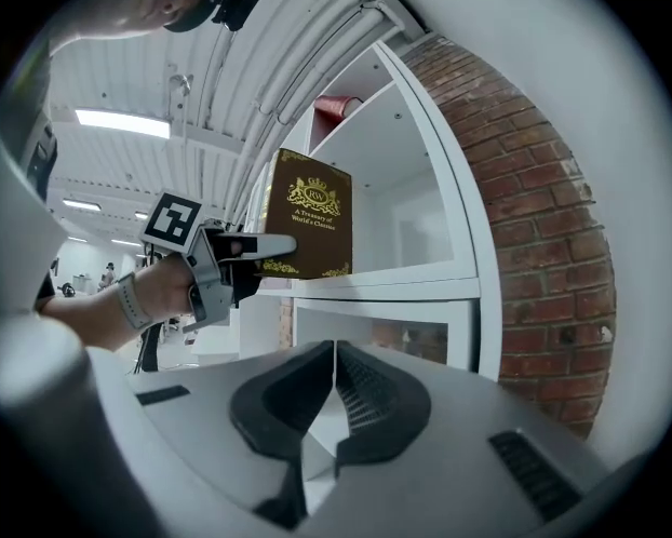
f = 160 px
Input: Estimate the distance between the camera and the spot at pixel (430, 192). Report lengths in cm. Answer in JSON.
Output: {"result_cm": 35}
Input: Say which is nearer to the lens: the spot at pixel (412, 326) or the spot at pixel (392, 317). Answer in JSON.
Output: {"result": "spot at pixel (392, 317)"}
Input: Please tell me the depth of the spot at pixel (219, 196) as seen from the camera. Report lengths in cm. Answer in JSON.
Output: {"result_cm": 238}
